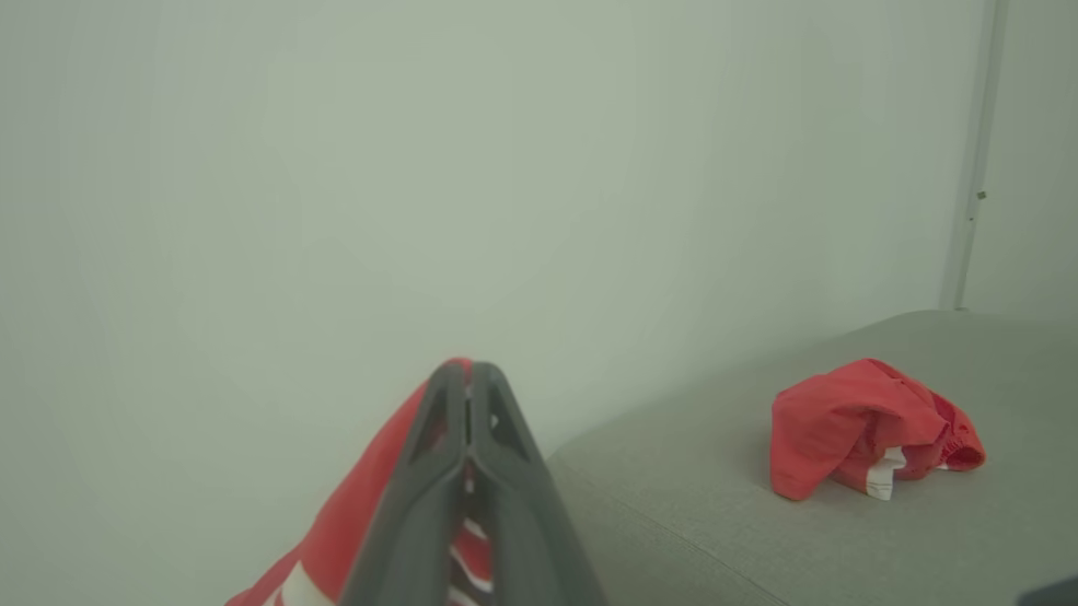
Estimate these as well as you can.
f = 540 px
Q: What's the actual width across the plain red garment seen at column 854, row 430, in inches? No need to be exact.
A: Around 5 in
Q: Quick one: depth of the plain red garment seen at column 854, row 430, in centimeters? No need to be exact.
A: Around 48 cm
